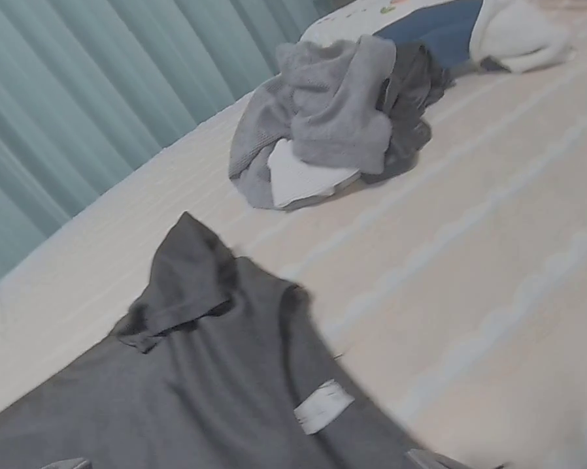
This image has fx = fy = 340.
**Along the optical axis, what's the offset from the spot at pixel <337, 278> to the spot at pixel <235, 76>? (Unit: mm)**
1182

**Which is nearest the camera out of the spot at pixel <163, 97> and the spot at pixel <459, 264>?**
spot at pixel <459, 264>

**Is the spot at pixel <72, 56> or the spot at pixel <238, 432> the nearer one?**
spot at pixel <238, 432>

**depth from camera for the spot at pixel <18, 115>
(Unit: mm)**
1180

